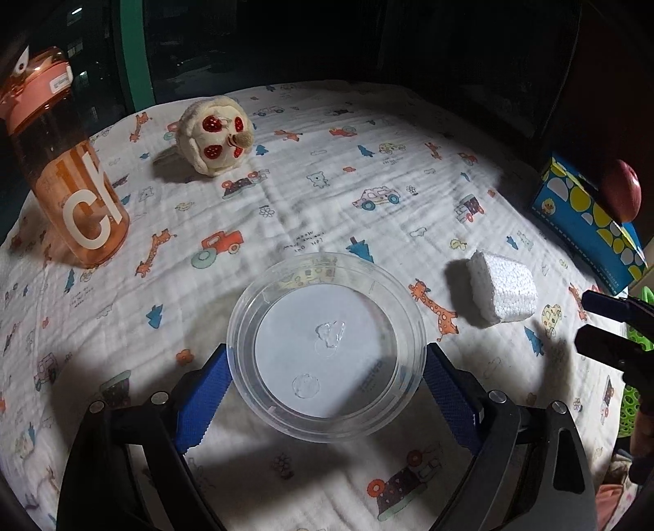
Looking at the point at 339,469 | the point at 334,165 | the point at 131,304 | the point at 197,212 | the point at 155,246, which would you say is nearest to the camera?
the point at 339,469

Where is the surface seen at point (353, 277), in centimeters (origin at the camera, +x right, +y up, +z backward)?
(1.5, 0.0, -13.5)

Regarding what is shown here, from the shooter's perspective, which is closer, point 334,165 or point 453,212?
point 453,212

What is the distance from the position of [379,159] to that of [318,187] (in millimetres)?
99

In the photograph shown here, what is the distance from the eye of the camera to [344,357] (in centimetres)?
11.8

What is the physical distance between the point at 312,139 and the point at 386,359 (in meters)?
0.291

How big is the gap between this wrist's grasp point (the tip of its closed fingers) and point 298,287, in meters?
0.033

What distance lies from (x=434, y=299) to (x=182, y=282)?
0.189 metres

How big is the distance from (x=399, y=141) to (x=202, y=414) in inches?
14.82

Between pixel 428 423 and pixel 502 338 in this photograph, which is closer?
pixel 428 423

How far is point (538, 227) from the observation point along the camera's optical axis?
0.243 metres

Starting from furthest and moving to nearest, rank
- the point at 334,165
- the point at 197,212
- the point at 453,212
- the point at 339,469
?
the point at 334,165, the point at 453,212, the point at 197,212, the point at 339,469

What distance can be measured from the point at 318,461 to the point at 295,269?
0.109 m

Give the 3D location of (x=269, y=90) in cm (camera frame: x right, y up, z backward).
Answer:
(-10.9, 36.1, -37.7)

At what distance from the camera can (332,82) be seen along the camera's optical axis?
439 mm

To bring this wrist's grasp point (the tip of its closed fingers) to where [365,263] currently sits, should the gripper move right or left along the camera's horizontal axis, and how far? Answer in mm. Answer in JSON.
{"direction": "right", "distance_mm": 21}

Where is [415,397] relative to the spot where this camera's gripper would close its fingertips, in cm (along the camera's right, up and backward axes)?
(5.5, -3.8, -0.5)

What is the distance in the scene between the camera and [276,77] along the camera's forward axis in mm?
387

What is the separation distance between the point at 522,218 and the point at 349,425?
1.052 feet

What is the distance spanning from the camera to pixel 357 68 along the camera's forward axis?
0.472 m

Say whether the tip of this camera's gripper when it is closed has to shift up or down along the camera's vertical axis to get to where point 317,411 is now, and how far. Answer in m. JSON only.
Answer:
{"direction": "down", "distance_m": 0.027}

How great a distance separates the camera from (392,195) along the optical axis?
23.8cm

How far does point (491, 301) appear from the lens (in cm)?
15.2

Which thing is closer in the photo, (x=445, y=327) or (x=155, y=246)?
(x=445, y=327)

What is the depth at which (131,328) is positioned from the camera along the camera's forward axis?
0.467ft

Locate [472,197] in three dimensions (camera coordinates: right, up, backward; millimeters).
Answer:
(175, 96, -254)

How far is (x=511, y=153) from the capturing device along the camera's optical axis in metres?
0.381
